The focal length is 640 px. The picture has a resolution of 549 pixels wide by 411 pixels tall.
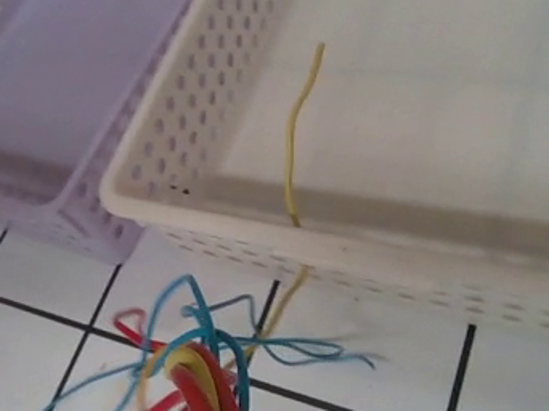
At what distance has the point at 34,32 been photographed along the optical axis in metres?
0.519

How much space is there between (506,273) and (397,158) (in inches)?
5.39

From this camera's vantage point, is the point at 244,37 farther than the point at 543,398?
Yes

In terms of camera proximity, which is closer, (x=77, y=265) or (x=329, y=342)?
(x=329, y=342)

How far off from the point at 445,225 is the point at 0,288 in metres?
0.272

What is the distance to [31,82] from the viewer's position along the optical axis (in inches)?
19.12

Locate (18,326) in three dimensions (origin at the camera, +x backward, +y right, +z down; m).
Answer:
(-0.371, -0.157, 0.074)

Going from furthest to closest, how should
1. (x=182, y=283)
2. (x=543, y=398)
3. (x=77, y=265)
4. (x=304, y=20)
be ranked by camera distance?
(x=304, y=20)
(x=77, y=265)
(x=182, y=283)
(x=543, y=398)

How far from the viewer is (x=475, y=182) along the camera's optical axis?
1.116 ft

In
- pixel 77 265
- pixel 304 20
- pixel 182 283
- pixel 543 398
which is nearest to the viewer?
pixel 543 398

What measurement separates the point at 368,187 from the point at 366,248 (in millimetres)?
106

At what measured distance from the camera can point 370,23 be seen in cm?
41.8

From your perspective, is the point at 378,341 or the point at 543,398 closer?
the point at 543,398

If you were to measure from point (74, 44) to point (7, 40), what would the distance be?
75 mm

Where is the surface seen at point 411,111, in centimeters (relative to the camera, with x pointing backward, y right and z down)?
(-37.4, 7.7, -5.3)

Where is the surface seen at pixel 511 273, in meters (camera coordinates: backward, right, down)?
(-0.233, 0.083, 0.024)

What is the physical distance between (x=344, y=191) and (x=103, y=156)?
0.132m

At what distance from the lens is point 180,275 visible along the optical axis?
36.0 cm

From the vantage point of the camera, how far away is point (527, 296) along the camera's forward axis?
22.9 centimetres

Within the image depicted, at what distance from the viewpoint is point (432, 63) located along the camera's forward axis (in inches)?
15.25

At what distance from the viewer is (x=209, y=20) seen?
358 mm

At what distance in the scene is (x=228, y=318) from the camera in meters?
0.338

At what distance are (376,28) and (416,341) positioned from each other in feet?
0.677
